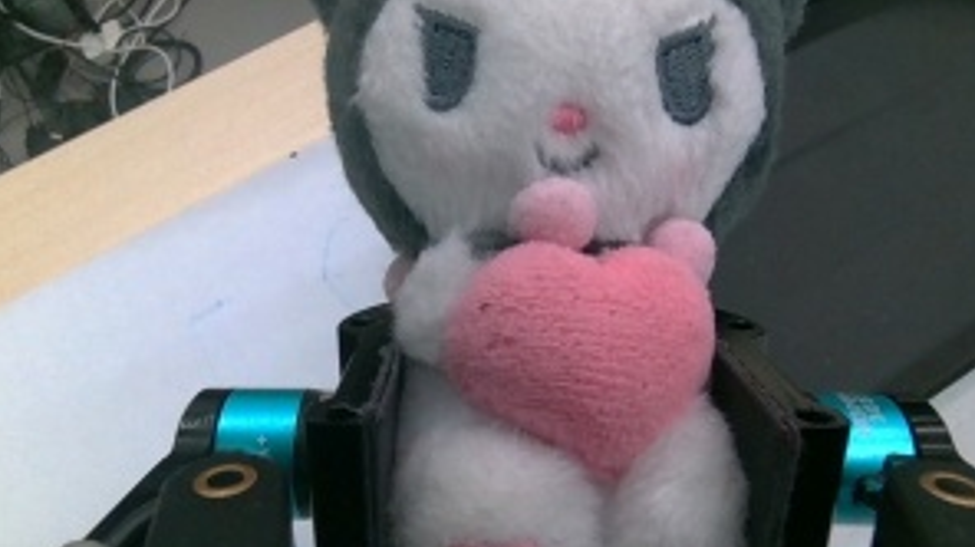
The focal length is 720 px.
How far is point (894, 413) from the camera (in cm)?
8.2
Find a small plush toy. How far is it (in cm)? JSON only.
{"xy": [558, 57], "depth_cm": 6.8}
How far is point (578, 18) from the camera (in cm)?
6.8
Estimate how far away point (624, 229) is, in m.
0.073
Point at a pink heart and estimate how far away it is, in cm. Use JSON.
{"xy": [584, 334], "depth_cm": 6.8}
